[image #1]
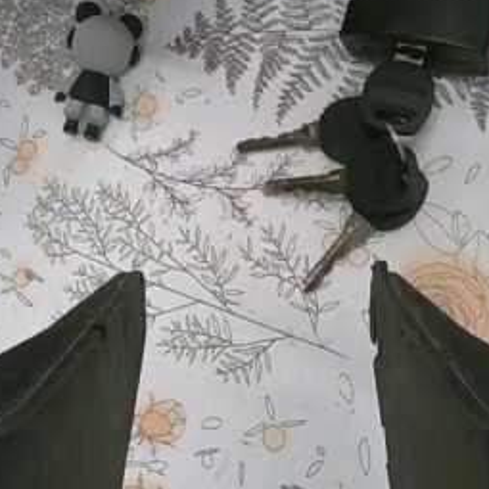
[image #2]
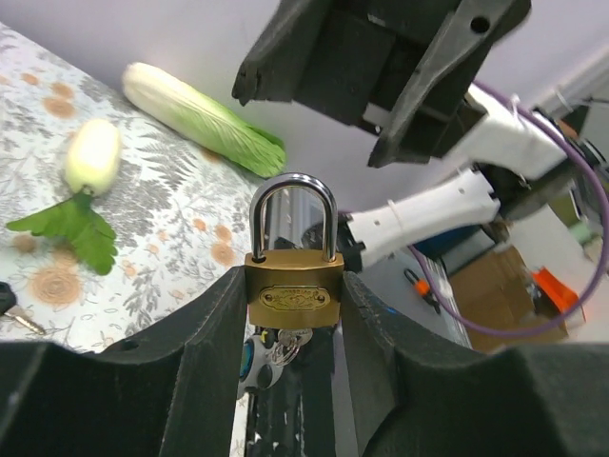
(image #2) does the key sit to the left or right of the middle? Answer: left
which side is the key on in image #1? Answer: right
